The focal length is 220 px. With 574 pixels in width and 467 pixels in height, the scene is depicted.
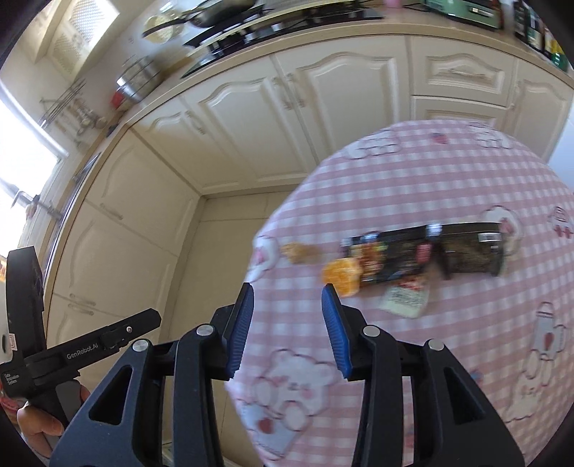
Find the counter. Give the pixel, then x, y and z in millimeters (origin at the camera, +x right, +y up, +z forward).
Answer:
[261,54], at (-75, 536, 501)

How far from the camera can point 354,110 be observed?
0.65m

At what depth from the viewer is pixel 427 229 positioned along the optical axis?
0.563ft

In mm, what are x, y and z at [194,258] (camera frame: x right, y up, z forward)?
(-558, -148, 1258)

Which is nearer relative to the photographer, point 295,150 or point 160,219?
point 295,150

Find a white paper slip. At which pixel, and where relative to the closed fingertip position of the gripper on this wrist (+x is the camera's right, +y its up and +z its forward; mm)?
(405, 299), offset (108, -24, 46)

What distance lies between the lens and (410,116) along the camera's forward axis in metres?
0.60

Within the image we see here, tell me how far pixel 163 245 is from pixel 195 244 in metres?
0.25

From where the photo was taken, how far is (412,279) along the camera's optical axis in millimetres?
178

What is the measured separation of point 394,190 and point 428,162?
0.221 feet

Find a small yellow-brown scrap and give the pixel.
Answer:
(297, 252)

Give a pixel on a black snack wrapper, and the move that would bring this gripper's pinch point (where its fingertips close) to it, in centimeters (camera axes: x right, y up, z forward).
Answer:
[423,257], offset (11.6, 1.6, 3.4)

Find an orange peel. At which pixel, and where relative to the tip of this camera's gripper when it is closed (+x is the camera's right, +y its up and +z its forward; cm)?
[341,275], offset (5.2, -0.3, 7.5)

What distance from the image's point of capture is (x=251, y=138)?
2.830ft

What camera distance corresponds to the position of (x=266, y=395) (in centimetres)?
17.9

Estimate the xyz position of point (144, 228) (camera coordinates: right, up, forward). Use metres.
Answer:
(-0.725, 0.027, 0.965)

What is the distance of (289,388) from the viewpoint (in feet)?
0.58

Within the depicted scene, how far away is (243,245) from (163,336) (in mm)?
725

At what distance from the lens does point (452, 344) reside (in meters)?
0.14

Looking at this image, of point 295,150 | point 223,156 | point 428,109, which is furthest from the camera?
point 223,156

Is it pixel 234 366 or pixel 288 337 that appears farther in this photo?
pixel 288 337

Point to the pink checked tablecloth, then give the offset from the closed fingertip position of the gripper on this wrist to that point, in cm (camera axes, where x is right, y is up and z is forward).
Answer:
[430, 179], offset (16.9, 10.0, 8.7)
